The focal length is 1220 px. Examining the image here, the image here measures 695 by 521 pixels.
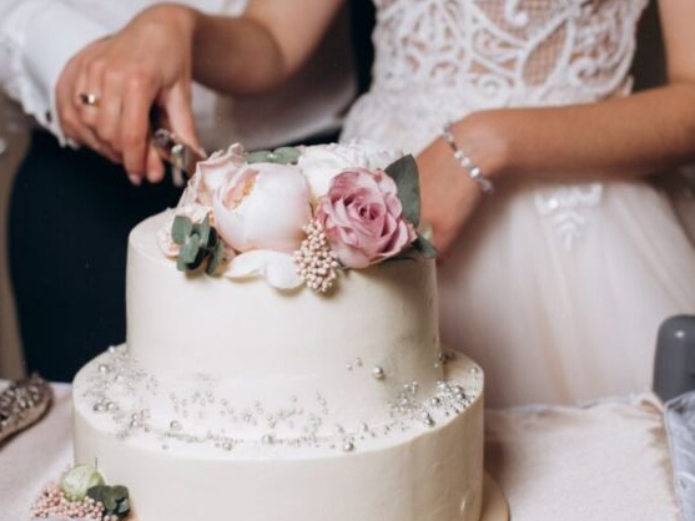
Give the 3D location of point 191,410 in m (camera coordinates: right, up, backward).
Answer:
(-0.11, -0.11, -0.87)

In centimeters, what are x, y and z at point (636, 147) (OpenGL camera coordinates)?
(34, 13, -143)

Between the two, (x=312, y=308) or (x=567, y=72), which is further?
(x=567, y=72)

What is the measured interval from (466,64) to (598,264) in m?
0.30

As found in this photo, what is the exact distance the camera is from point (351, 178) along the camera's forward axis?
83 cm

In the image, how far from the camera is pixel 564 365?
1.50 meters

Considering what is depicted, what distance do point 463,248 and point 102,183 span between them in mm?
607

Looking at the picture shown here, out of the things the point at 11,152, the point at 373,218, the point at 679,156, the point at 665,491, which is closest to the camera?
the point at 373,218

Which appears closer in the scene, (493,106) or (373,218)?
(373,218)

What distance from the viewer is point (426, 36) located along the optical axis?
5.15ft

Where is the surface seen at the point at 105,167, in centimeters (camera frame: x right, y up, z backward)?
(-36, 14, -183)

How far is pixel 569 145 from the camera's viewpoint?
1.41m

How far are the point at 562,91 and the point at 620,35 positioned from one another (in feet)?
0.34

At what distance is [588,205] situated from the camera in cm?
151

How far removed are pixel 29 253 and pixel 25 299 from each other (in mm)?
72

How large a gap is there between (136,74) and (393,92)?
434 mm

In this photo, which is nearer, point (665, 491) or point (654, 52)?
point (665, 491)

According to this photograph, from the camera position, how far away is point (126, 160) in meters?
1.28

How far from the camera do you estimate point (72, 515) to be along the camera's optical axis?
0.89 meters

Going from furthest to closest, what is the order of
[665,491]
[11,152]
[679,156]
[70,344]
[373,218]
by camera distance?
1. [11,152]
2. [70,344]
3. [679,156]
4. [665,491]
5. [373,218]

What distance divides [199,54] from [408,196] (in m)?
0.71

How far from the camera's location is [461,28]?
154 cm

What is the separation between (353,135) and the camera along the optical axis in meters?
1.69
